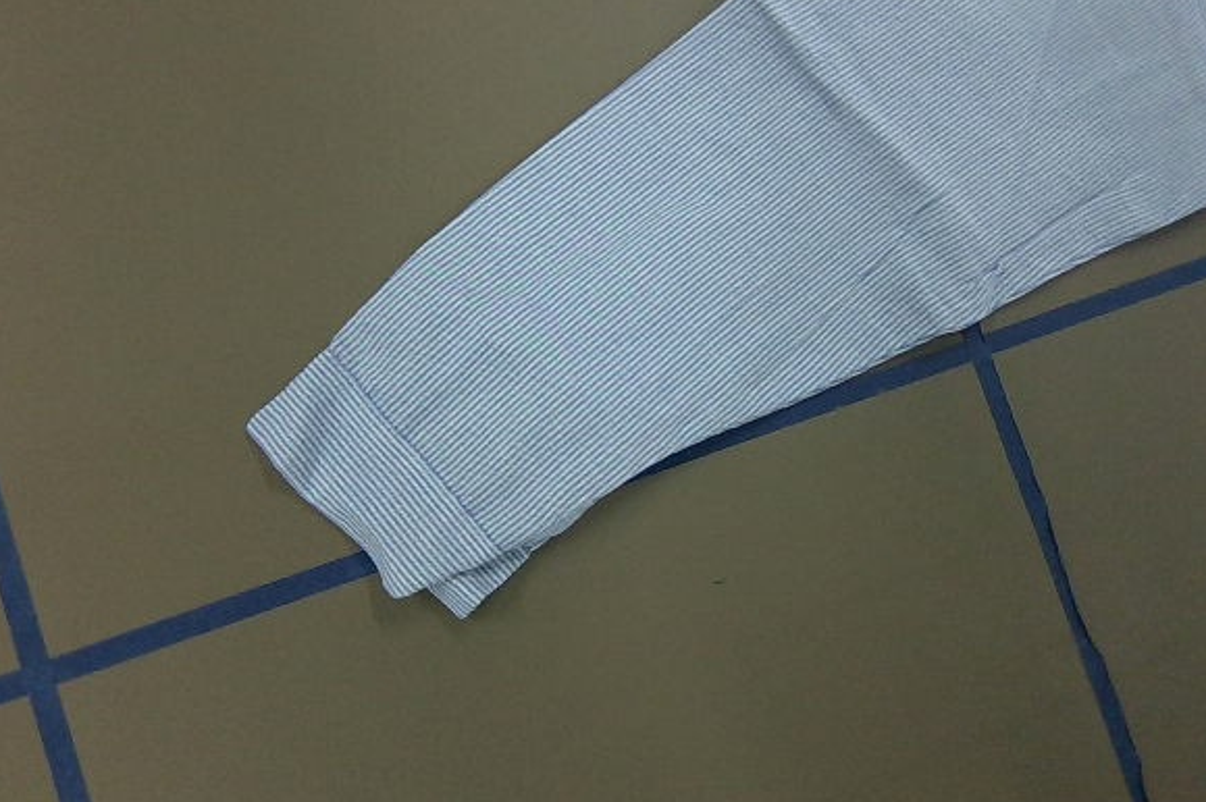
Compute the real length of the cuff at pixel [323, 435].
[a] 18.7 cm [b] 9.8 cm [c] 35.8 cm [d] 5.1 cm
Answer: b
To pick up the cuff at pixel [323, 435], how wide is it across?
[a] 2.5 cm [b] 4.2 cm
Answer: b
Which of these is closer to the viewer: the cuff at pixel [323, 435] or the cloth?
[a] the cloth [b] the cuff
Answer: b
Compute the norm of the vector from the cuff at pixel [323, 435] to the cloth at pixel [1021, 63].
[a] 11.7 cm [b] 17.0 cm [c] 35.5 cm [d] 24.5 cm
Answer: c
